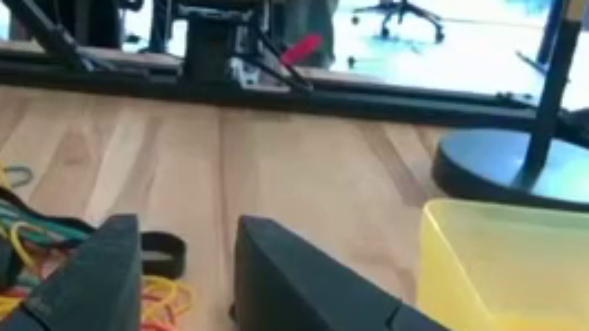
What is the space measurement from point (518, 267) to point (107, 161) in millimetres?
311

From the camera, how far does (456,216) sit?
45.2 centimetres

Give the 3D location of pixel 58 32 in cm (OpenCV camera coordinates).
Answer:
(-24.7, -14.1, 73.2)

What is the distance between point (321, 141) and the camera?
70.7cm

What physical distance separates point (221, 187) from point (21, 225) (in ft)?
0.585

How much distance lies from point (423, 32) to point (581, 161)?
12.383ft

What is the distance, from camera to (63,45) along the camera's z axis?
2.414 ft

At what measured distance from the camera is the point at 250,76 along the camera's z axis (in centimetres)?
78.3

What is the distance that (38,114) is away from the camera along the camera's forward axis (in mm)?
661

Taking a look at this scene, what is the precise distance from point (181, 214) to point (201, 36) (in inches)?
10.99

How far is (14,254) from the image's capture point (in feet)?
1.327

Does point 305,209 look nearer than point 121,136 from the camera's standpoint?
Yes

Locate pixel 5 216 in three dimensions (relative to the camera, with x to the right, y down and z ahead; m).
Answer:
(-0.185, 0.034, 0.445)

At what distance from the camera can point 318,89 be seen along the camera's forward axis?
0.810 m

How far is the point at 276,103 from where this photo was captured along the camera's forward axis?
76.7 cm

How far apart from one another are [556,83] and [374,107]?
20.3 centimetres

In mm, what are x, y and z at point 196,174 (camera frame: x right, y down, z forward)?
(-80, 7, 590)

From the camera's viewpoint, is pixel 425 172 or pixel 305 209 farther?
pixel 425 172

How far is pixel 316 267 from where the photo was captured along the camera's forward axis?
9.0 centimetres

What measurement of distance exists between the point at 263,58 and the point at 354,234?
30.8 centimetres
